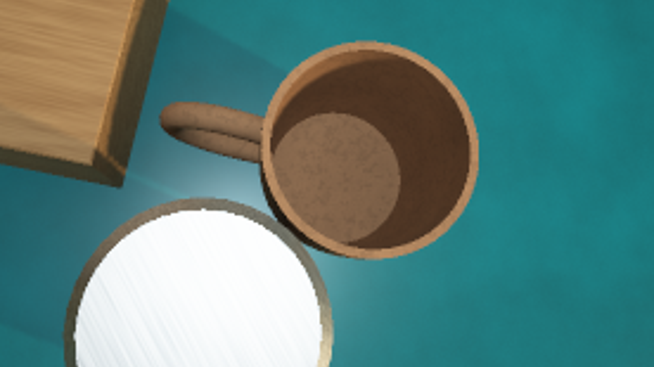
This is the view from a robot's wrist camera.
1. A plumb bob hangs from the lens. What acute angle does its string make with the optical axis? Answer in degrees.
11 deg.
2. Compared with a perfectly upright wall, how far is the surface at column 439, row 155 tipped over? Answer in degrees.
3 deg.
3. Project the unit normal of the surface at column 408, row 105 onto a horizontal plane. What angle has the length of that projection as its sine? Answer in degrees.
87 deg.
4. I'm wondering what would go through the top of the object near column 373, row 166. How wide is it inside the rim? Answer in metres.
0.069 m.
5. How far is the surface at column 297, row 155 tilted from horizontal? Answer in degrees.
0 deg.
